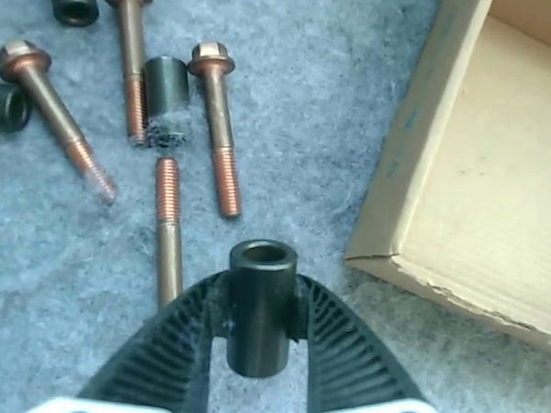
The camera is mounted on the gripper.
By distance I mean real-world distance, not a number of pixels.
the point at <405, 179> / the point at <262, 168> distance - 66 millimeters
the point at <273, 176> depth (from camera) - 187 millimeters
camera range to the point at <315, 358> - 91 millimeters
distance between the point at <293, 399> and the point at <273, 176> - 95 millimeters
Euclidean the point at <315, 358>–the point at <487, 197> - 147 millimeters
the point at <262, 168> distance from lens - 187 millimeters
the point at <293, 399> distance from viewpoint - 171 millimeters
